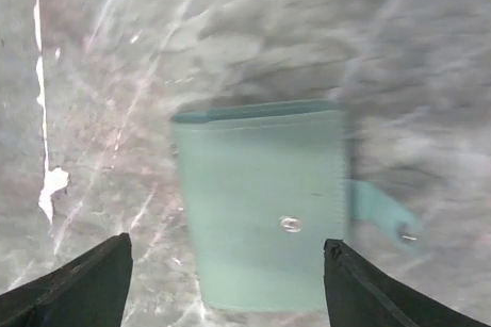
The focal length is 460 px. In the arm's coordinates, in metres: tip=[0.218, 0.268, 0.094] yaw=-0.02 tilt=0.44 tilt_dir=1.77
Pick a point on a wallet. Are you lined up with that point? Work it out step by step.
Wallet: pixel (273, 195)
Going straight down, the gripper lands at: (245, 169)
Error right in the picture ≈ 0.013 m
Error up in the picture ≈ -0.013 m
Picture right, in the arm's axes = (cos(yaw), sin(yaw)) = (cos(-0.02), sin(-0.02)) = (1.000, -0.020)
Picture up, in the arm's axes = (-sin(yaw), cos(yaw)) = (0.020, 1.000)
Move = error right * picture right + error up * picture up = 0.013 * (1.000, -0.020) + (-0.013) * (0.020, 1.000) = (0.013, -0.013) m
New position = tip + move = (0.218, 0.268) + (0.013, -0.013) = (0.231, 0.255) m
Length of the move = sqrt(0.013^2 + (-0.013)^2) = 0.018 m
Lined up (within 0.02 m)? 0.018 < 0.02, so yes
